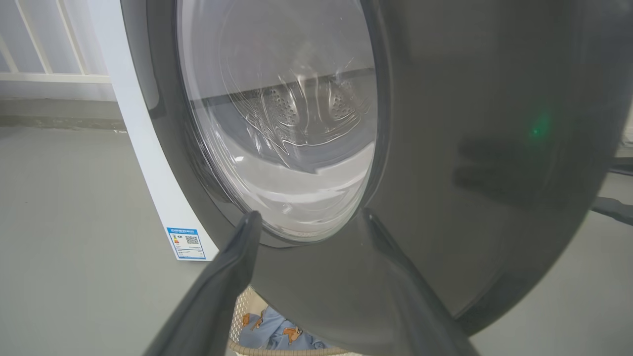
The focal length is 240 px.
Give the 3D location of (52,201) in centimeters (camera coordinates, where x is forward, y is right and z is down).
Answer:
(72.0, -81.0, 9.3)

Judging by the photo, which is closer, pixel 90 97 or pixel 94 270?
pixel 94 270

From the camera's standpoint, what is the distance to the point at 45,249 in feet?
1.905

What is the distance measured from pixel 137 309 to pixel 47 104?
1297 millimetres

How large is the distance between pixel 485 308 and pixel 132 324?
0.610 meters

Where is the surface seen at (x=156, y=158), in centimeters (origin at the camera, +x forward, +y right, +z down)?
(42.8, -28.0, -2.3)

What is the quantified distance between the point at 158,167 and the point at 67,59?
3.435 ft

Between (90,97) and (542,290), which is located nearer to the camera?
(542,290)

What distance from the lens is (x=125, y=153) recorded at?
98.1 centimetres

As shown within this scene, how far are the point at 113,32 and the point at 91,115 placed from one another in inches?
43.47

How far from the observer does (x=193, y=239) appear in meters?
0.538

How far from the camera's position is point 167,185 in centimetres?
45.7

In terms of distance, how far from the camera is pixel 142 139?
1.344ft

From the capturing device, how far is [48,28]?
90.7 centimetres

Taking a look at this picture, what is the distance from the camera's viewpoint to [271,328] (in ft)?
1.379

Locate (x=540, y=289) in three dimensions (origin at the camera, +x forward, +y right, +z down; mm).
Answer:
(604, 584, 304)

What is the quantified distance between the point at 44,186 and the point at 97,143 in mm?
310

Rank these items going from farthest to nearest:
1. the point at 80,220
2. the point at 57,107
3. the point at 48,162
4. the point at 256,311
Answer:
the point at 57,107, the point at 48,162, the point at 80,220, the point at 256,311

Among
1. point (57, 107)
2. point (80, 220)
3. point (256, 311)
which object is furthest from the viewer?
point (57, 107)

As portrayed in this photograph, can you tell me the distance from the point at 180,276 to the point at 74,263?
26.2 centimetres

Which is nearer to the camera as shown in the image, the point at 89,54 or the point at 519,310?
the point at 519,310

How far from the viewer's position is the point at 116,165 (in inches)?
35.74

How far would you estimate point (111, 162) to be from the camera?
928mm
